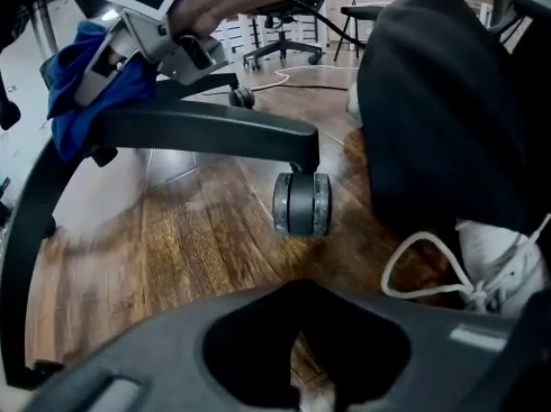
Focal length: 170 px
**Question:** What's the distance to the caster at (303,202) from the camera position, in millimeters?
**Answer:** 130mm from the camera.

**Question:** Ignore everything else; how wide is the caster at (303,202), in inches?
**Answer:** roughly 1.8in

